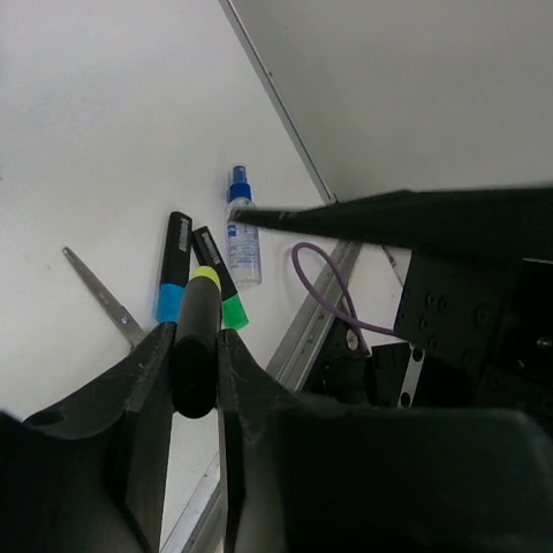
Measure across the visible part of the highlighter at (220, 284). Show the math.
Real size: about 10.3 cm
Edge pixels: (198, 229), (239, 328)
Size in the image = sqrt((239 - 198)^2 + (328 - 229)^2) = 107 px
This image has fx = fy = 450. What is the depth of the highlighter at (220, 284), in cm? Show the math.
Depth = focal length * real size / size in the image = 450 * 10.3 / 107 = 43.3 cm
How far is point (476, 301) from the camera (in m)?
0.148
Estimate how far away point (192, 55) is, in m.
0.485
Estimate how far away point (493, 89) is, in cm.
56.0
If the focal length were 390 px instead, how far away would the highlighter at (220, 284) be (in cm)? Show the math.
Depth = focal length * real size / size in the image = 390 * 10.3 / 107 = 37.5 cm
